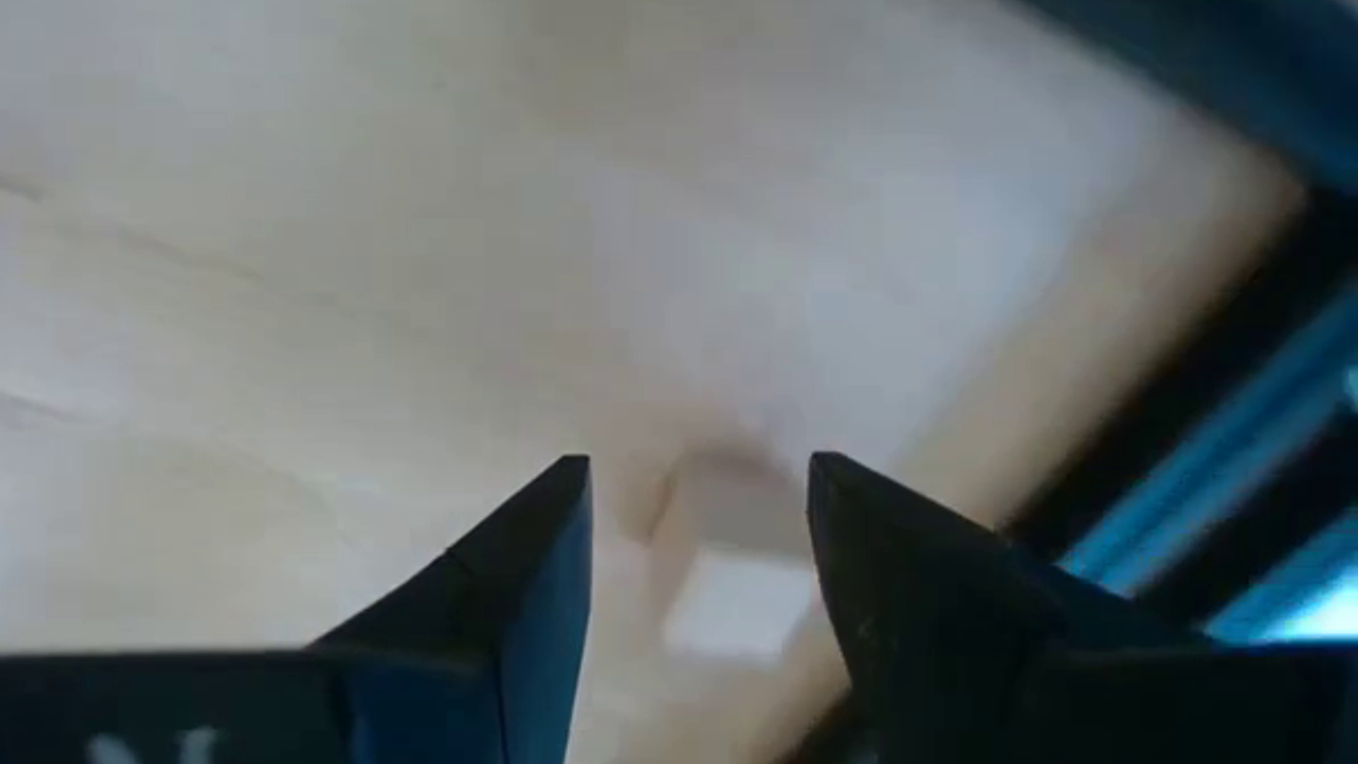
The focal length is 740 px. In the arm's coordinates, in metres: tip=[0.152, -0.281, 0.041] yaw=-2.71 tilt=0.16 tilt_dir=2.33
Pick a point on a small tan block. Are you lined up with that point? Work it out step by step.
Small tan block: at (725, 566)
Going straight down, the gripper lands at: (665, 348)
Gap right in the picture: about 0.012 m
Gap up in the picture: about -0.041 m
Picture right, in the arm's axes = (cos(yaw), sin(yaw)) = (cos(-2.71), sin(-2.71)) = (-0.908, -0.418)
Picture up, in the arm's axes = (-sin(yaw), cos(yaw)) = (0.418, -0.908)
Move = gap right * picture right + gap up * picture up = 0.012 * (-0.908, -0.418) + (-0.041) * (0.418, -0.908) = (-0.028, 0.032) m
Target = tip + move = (0.152, -0.281) + (-0.028, 0.032) = (0.124, -0.249) m
Distance to move = sqrt((-0.028)^2 + 0.032^2) = 0.043 m
Lined up (within 0.02 m)? 0.043 >= 0.02, so no
